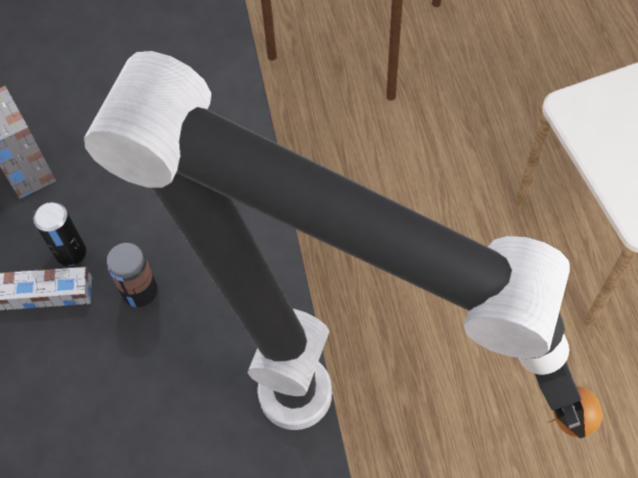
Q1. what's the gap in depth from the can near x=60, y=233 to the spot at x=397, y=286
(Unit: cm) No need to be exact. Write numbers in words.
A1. ninety-four centimetres

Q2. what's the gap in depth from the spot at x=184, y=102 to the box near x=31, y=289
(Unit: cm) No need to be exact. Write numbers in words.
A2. sixty-eight centimetres

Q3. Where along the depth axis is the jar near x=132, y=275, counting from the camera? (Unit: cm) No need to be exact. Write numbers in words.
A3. one hundred forty-eight centimetres

